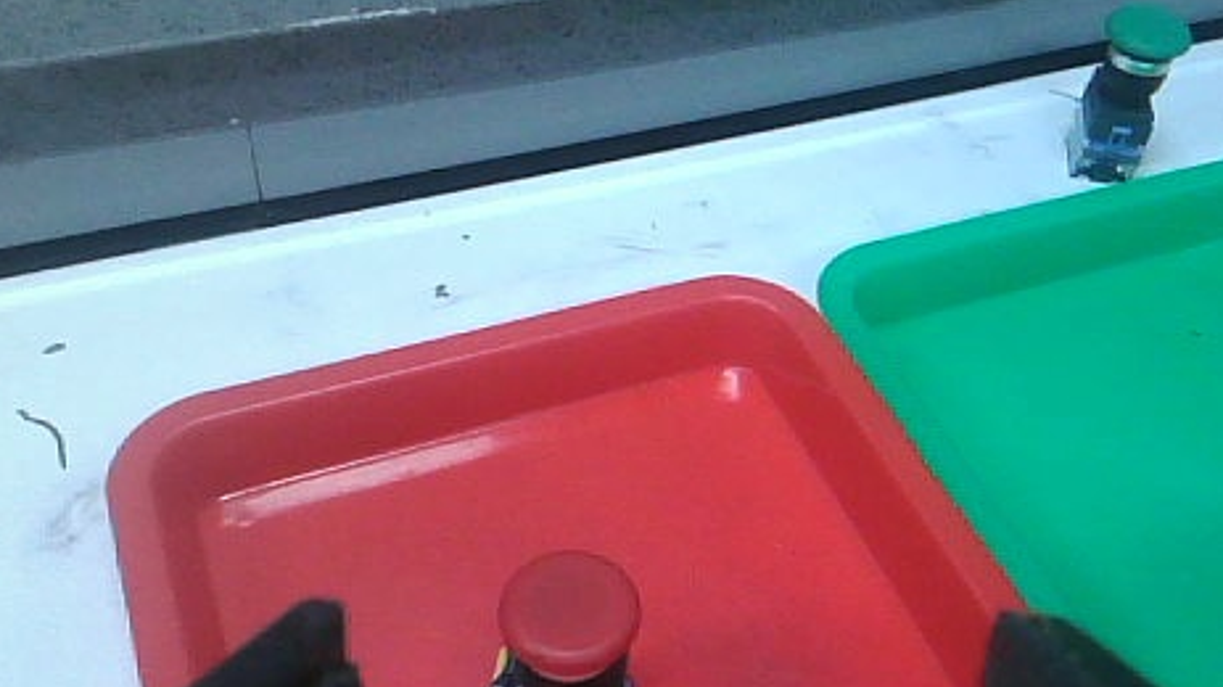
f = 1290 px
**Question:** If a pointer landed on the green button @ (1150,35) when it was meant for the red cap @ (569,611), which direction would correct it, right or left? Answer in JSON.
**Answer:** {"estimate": "left"}

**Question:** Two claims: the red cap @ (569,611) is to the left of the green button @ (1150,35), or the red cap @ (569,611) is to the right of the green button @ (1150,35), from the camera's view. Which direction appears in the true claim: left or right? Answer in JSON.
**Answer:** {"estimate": "left"}

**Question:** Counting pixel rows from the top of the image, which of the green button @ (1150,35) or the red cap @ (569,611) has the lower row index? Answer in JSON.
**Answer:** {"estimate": "the green button"}

